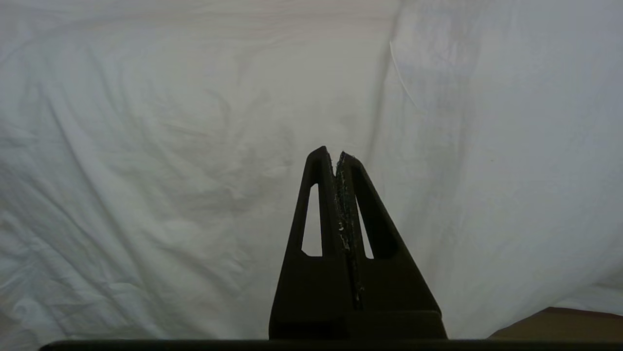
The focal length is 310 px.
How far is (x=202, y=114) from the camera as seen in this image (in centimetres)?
33.1

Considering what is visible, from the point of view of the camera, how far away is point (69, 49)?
368 millimetres

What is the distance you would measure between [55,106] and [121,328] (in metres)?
0.254

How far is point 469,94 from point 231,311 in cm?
32.3

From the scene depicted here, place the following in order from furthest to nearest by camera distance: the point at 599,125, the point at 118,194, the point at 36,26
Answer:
the point at 36,26, the point at 118,194, the point at 599,125

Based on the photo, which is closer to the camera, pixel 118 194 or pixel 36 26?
pixel 118 194

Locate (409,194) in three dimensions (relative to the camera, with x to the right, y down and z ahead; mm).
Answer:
(89, 16, 294)

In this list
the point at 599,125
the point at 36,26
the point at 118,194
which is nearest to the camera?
the point at 599,125

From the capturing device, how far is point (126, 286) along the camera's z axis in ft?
1.119

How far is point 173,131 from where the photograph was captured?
0.331 m

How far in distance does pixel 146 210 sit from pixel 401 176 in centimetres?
26.7

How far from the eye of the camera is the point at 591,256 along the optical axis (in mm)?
267

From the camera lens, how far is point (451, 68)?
292 mm

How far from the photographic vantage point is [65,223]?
0.342 m

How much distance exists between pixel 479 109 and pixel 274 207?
0.217 m

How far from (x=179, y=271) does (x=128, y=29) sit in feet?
1.036

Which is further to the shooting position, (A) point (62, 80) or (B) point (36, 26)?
(B) point (36, 26)

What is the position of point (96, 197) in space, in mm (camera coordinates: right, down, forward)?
(-234, 22, 335)

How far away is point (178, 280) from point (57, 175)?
0.172 meters

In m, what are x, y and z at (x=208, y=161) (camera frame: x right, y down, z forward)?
(-0.110, -0.017, 0.329)

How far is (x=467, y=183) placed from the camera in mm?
279

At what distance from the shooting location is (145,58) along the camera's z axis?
360 millimetres

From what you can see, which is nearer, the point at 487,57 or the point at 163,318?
the point at 487,57
